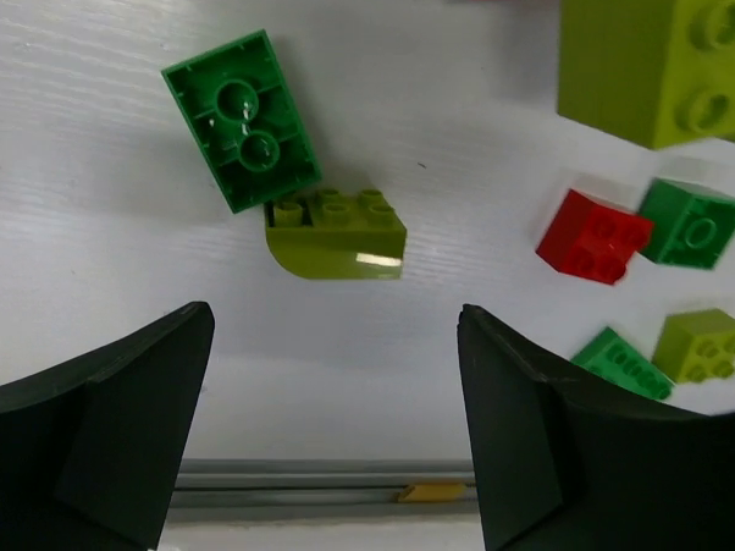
> If a second camera were placed far out along the first camera's view direction, facing back at it, which object would it see as closer, the yellow-green lego at pixel x=695, y=348 or the green lego at pixel x=231, y=95?
the yellow-green lego
> Going straight to the yellow-green lego at pixel x=695, y=348 from the green lego at pixel x=231, y=95, does the wrist move toward the image's left or right side?
right
> Is the sign of range_to(the green lego at pixel x=231, y=95) minus range_to(the dark green brick at pixel x=608, y=356) negative or positive?
negative
> In the camera image, which side of the yellow-green lego at pixel x=695, y=348, right or left, is the one nearer the gripper?
left
> If the dark green brick at pixel x=608, y=356 started tipping sideways toward the green lego at pixel x=231, y=95, which side of the dark green brick at pixel x=608, y=356, right or left as the camera sees it, would need a brace?
left
> If y counts upward from the bottom of the image, does max(y of the green lego at pixel x=231, y=95, y of the dark green brick at pixel x=608, y=356) equal the y of the green lego at pixel x=231, y=95?
yes
